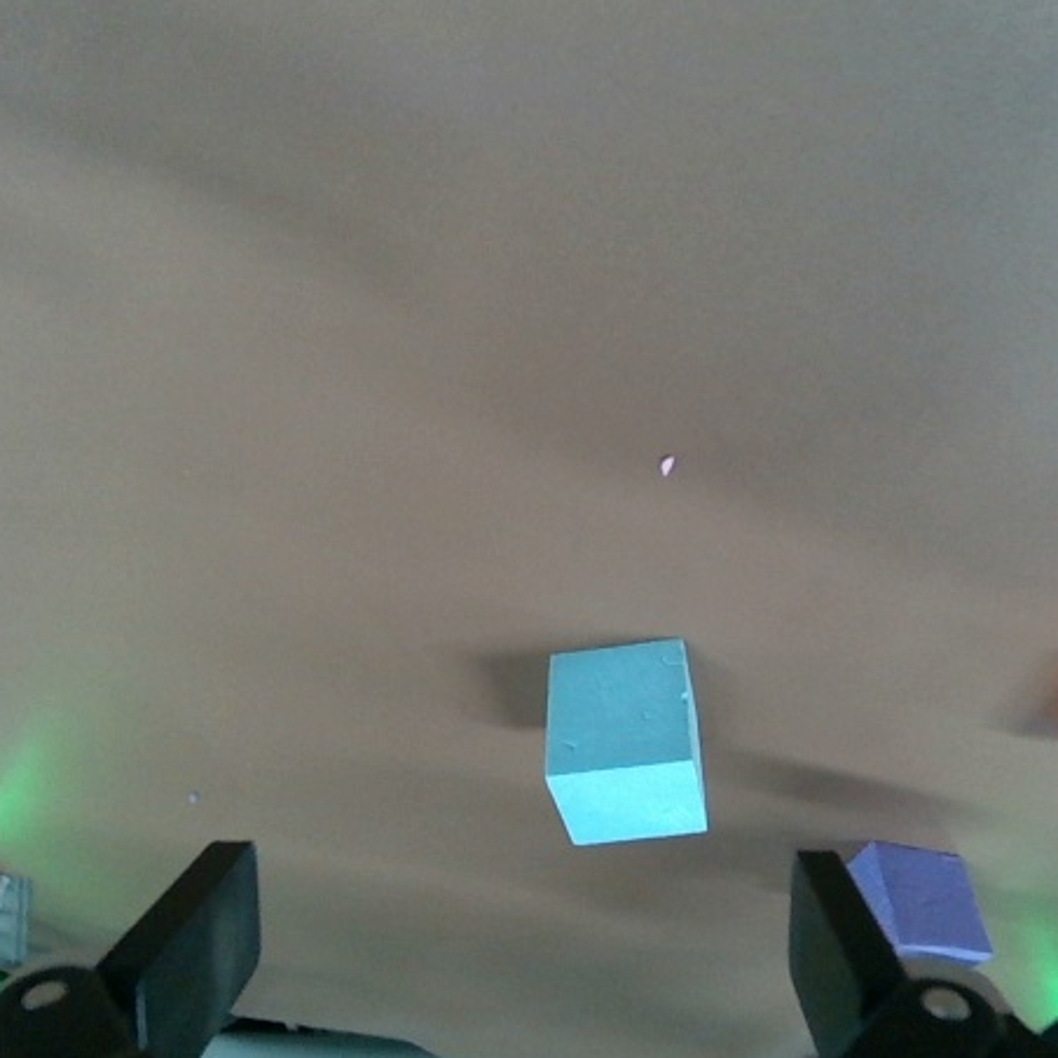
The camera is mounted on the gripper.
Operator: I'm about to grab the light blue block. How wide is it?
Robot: Close to 6.1 centimeters.
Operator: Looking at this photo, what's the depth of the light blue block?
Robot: Maybe 36.0 centimeters.
